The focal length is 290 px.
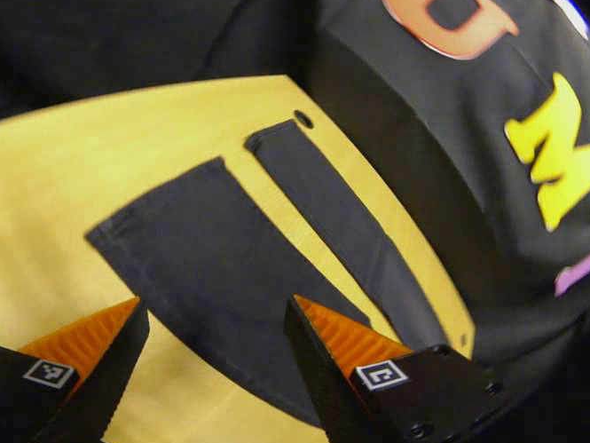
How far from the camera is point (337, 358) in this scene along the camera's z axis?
0.098 metres

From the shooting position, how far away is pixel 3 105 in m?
0.348

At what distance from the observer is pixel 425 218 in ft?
2.376

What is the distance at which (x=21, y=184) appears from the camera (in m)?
0.151

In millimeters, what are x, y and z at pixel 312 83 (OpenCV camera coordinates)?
(63, -389, 640)

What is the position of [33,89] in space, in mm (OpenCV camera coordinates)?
(-597, -348, 379)

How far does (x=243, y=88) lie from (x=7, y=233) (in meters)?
0.439

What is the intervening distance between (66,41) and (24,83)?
0.163 m

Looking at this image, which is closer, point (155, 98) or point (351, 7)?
point (155, 98)

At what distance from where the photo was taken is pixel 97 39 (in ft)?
1.255

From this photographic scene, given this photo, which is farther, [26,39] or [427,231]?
[427,231]

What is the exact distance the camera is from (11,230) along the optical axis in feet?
0.445

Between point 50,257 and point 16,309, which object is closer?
point 16,309

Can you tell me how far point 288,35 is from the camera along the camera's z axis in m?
0.579

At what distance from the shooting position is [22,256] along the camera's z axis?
0.451 ft

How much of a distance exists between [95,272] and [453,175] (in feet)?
2.371

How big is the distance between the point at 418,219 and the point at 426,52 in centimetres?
47.7
